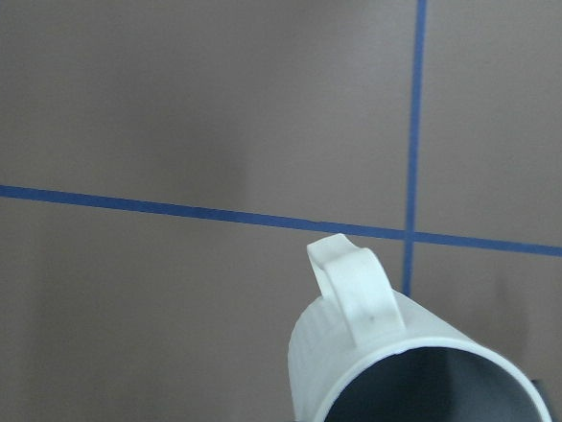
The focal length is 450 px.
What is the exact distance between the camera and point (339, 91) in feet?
1.421

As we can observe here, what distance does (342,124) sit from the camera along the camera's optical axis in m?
0.432

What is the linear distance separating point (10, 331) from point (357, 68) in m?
0.396

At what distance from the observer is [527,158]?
1.511 feet

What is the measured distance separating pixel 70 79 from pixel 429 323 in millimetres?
369

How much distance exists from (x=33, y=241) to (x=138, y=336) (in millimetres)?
124

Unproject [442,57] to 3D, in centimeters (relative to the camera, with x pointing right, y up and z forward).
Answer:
(16.3, 15.5, 45.0)

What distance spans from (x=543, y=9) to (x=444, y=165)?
0.669 feet

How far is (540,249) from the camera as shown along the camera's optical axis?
1.506ft

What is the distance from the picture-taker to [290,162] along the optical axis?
423 millimetres

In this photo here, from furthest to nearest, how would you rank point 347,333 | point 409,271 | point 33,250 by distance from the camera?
point 409,271, point 33,250, point 347,333

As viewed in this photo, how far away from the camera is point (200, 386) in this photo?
1.320 feet

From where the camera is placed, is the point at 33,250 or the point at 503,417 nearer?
the point at 503,417

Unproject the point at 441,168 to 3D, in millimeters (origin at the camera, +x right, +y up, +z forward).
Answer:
(160, 43, 446)

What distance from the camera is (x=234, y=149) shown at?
16.37 inches

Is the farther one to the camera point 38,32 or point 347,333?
point 38,32

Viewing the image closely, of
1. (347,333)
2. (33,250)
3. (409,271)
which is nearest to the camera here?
(347,333)

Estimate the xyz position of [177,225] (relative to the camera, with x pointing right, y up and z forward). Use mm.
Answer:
(-94, -14, 405)

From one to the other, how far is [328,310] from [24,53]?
368 millimetres

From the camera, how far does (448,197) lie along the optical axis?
446 millimetres

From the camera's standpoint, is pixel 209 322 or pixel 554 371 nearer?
pixel 209 322

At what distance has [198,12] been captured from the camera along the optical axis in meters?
0.416

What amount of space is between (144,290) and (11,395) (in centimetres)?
14.1
